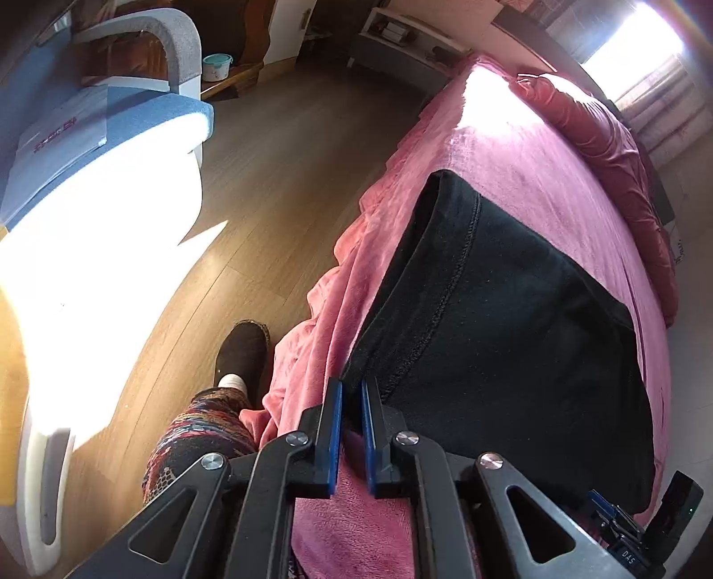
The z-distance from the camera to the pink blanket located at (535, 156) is 0.334 m.
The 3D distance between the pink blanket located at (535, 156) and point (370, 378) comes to 0.473 m.
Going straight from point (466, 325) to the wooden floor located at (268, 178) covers 0.718 m.
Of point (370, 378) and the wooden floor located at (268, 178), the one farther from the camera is the wooden floor located at (268, 178).
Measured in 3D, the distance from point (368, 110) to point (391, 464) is 1.257 m.
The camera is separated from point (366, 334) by 0.133 m.
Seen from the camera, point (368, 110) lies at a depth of 0.945 m.
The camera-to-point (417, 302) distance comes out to 0.144 m.
